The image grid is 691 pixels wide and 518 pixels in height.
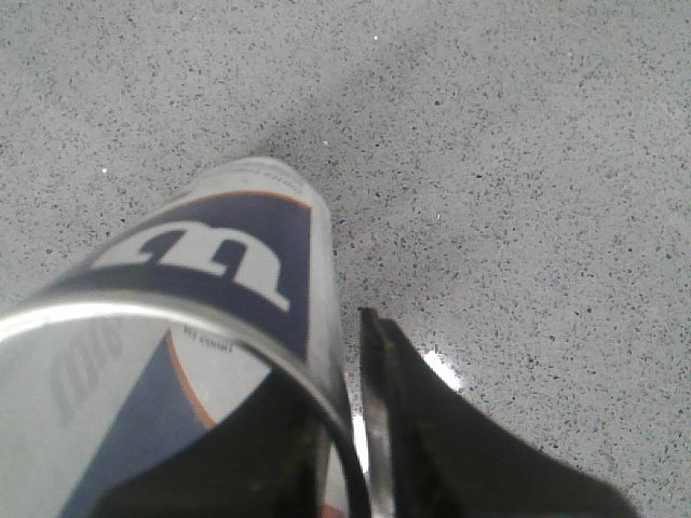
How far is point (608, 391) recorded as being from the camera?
294mm

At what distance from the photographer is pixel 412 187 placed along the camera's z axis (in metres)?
0.305

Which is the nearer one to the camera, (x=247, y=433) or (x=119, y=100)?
(x=247, y=433)

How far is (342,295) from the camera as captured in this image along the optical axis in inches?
11.52

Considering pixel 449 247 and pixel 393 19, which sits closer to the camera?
pixel 449 247

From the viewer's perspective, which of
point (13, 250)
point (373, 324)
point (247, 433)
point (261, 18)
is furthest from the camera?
point (261, 18)

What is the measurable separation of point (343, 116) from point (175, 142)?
97mm

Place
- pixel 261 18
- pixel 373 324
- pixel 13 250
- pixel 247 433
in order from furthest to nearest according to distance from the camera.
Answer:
pixel 261 18 > pixel 13 250 > pixel 373 324 > pixel 247 433

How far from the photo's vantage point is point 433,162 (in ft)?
1.011

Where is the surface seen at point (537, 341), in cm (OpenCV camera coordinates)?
(10.6, 5.9, 29.5)

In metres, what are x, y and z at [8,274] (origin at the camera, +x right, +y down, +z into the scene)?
(-0.179, 0.021, 0.283)

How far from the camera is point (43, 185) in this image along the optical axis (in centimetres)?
29.2

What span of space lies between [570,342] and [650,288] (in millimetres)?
57

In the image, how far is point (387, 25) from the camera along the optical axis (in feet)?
1.051

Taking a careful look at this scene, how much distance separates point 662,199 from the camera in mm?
314

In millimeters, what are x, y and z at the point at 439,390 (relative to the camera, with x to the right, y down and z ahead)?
(15, 25, 87)

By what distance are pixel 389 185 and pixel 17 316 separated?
0.776 ft

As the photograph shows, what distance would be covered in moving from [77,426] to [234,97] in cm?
21.9

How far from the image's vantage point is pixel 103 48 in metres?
0.307

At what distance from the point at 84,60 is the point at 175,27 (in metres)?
0.055

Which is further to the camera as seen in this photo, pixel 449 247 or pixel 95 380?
pixel 449 247

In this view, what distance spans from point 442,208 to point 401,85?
0.078 metres

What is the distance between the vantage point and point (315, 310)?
11.1 centimetres
